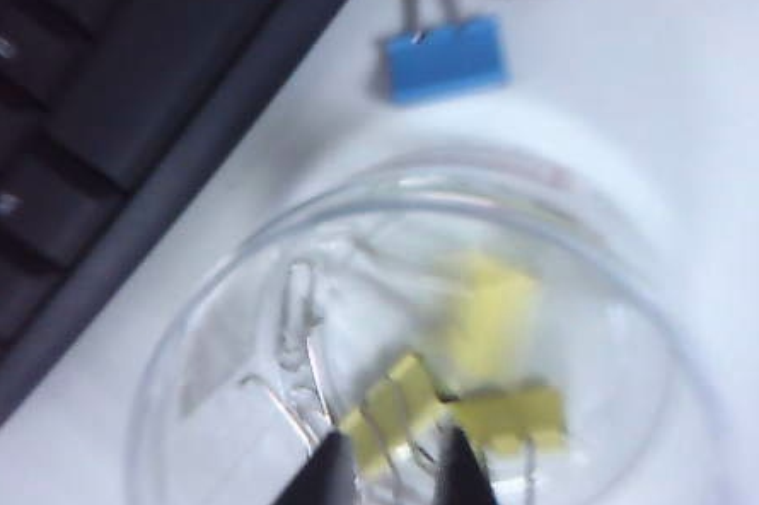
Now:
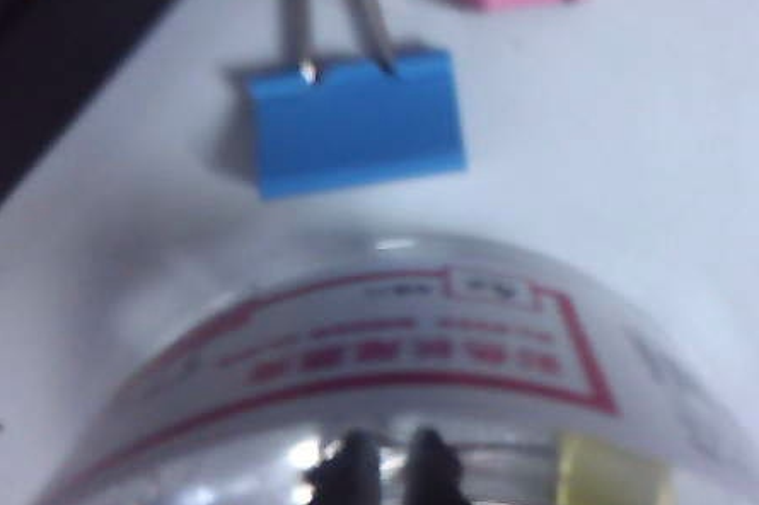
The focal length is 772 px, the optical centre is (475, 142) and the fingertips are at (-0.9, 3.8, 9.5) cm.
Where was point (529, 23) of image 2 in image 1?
out of view
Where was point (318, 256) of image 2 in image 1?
[425, 137]
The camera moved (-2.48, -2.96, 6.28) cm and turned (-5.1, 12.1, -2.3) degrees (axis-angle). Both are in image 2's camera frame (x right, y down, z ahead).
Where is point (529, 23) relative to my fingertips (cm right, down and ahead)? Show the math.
Match in image 1: out of view, so can't triangulate
Estimated depth ≈ 9.4 cm
Right of the camera = (x − centre x) × depth / focal length = (529 − 475) × 9.4 / 772 = 0.7 cm
Down from the camera = (y − centre y) × depth / focal length = (23 − 142) × 9.4 / 772 = -1.4 cm
Offset = (right, down, depth) − fingertips = (0.7, -1.4, 9.4) − (-0.9, 3.8, 9.5) = (1.6, -5.2, -0.1) cm
Between the fingers? no
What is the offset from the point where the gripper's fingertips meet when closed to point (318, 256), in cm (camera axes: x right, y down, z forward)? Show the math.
Match in image 1: (425, 137)
Lens distortion: small
With the camera's turn undone = (425, 137) rotated by (5.1, -12.1, 2.3) degrees = (257, 61)
Disparity in y = 61 − 256 = -195 px
Pixels from centre = 61 − 142 = -81 px
Depth = (focal length × move down − pixels from centre × move ahead) / disparity = (772 × (-2.96) − (-81) × 6.28) / (-195) = (-2285.12 − (-508.68)) / (-195) = -1776.44 / (-195) = 9.1 cm
Right of the camera = (x − centre x) × depth / focal length = (318 − 475) × 9.1 / 772 = -1.9 cm
Down from the camera = (y − centre y) × depth / focal length = (256 − 142) × 9.1 / 772 = 1.3 cm
Offset = (right, down, depth) − fingertips = (-1.9, 1.3, 9.1) − (-0.9, 3.8, 9.5) = (-1.0, -2.5, -0.4) cm
Between the fingers? no
